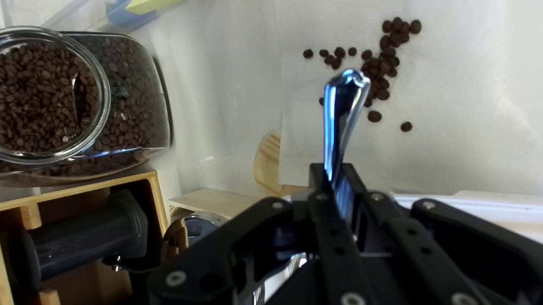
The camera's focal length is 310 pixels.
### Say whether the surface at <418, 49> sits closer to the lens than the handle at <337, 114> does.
No

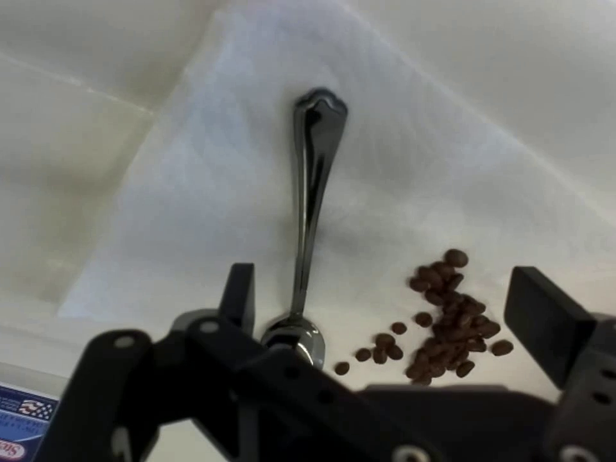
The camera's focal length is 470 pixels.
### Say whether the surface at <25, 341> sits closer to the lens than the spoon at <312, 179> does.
No

